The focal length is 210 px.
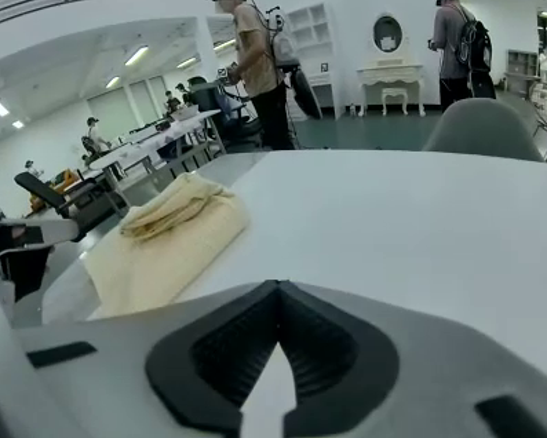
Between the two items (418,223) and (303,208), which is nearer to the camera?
(418,223)

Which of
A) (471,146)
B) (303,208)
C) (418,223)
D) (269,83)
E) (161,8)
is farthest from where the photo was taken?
(161,8)

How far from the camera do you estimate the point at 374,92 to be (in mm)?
2746

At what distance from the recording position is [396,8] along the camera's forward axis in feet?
5.952

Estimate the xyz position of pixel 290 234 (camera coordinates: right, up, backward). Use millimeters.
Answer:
(25, -24, -321)

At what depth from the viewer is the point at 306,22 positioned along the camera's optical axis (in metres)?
2.494

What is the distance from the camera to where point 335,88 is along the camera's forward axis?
2.867 meters

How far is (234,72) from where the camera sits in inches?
43.52

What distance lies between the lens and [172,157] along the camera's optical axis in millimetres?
2005

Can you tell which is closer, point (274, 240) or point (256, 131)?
point (274, 240)

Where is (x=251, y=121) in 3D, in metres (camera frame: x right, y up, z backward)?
(-0.367, 1.557, -3.113)

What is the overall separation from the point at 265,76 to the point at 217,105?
138.6 centimetres

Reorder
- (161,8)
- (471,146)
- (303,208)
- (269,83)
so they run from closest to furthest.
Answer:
1. (303,208)
2. (471,146)
3. (269,83)
4. (161,8)

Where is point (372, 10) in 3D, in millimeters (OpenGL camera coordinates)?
(1523, 3069, -1981)

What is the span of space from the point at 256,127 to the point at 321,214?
320.4 cm

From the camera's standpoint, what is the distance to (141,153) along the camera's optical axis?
130.5cm

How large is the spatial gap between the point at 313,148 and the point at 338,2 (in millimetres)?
2563

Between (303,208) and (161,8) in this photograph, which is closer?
(303,208)

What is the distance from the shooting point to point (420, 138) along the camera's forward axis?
194.1 centimetres

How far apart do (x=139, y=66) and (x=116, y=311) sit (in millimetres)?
6331

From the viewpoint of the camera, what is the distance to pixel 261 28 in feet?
3.082

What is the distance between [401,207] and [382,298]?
0.161 metres

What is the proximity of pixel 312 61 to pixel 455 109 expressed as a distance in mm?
3485
